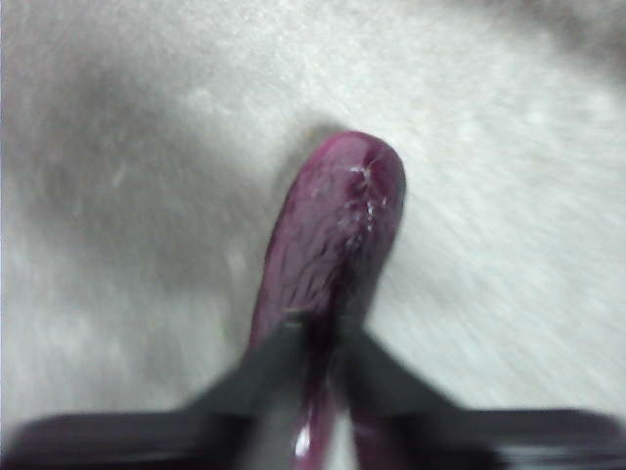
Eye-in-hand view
which direction should the robot hand go, and how much, to face the eggplant near (333, 245) straight on
Roughly is fine. Reply in plain English.
Before approaching the eggplant near (333, 245), the arm must first move 4 millimetres right and 20 millimetres up.
